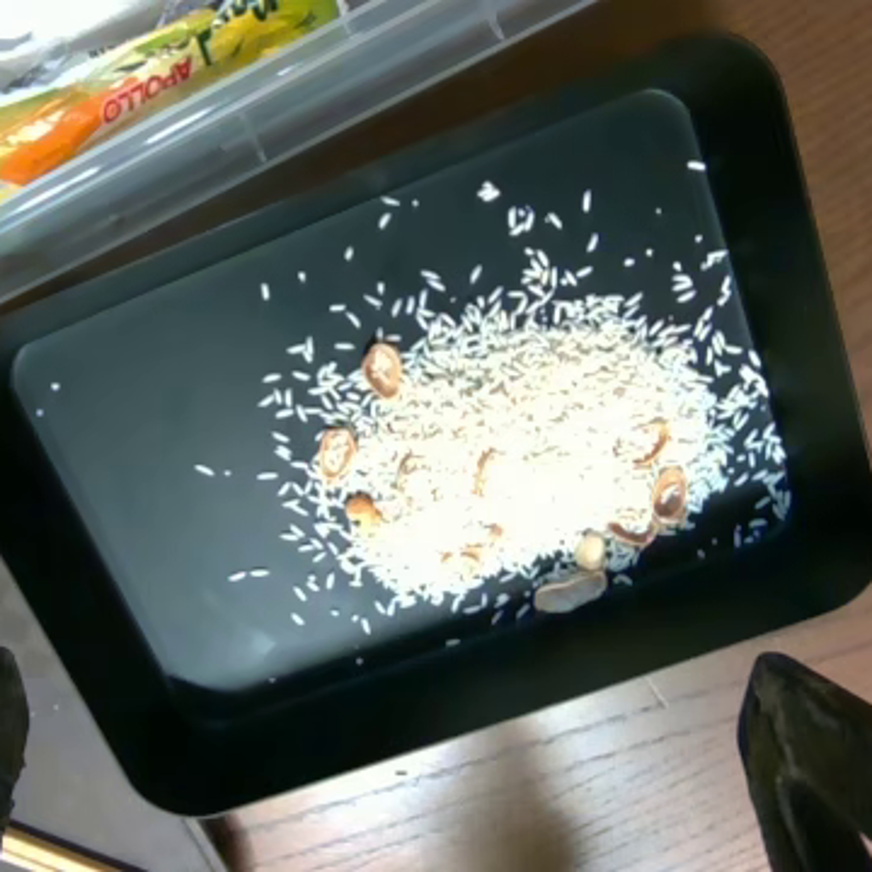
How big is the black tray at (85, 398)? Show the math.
True span ~ 27.1 cm
Edge pixels: (34, 608), (830, 295)
Span in the image = sqrt((830 - 34)**2 + (608 - 295)**2) = 855 px
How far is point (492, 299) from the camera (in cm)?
26.9
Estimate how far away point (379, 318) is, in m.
0.27
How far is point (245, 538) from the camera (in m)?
0.29
